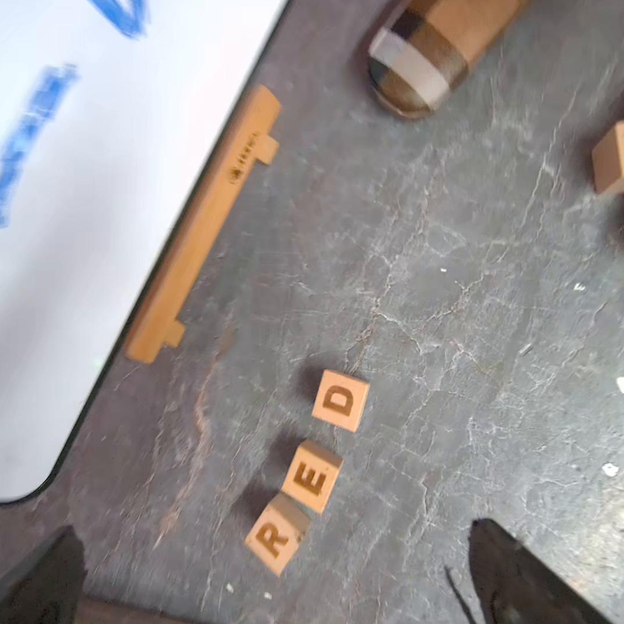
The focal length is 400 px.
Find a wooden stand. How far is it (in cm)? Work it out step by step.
Position in the image: (246, 146)
Edge pixels: (139, 361), (273, 95)
Size in pixels = √((273 - 139)² + (361 - 95)²) = 298 px
Actual size ≈ 19.4 cm
Distance = focal length × actual size / size in pixels = 400 × 19.4 / 298 = 26.0 cm
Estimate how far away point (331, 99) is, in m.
0.313
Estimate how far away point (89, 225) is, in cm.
24.2
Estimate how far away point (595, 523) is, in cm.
23.6
